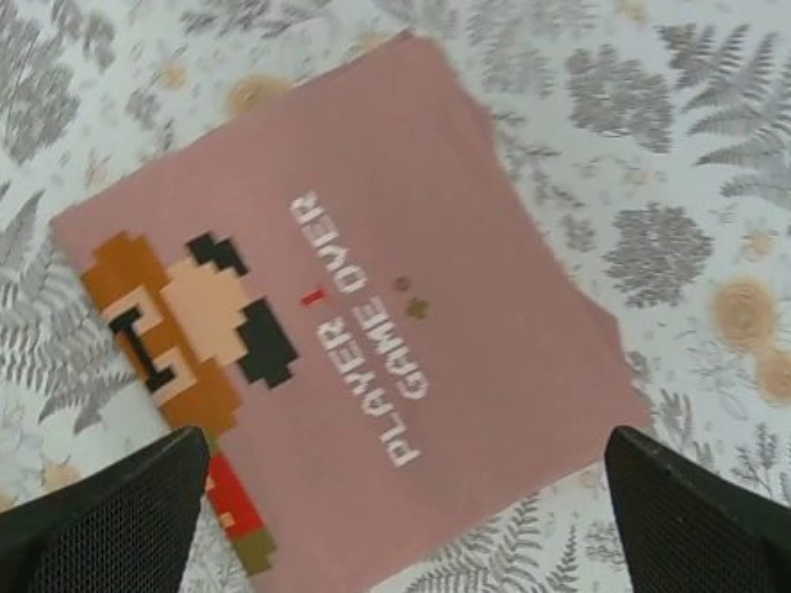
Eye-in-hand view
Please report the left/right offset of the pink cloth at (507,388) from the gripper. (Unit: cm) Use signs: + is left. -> -4.9
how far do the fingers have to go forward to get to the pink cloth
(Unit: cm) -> 13.2
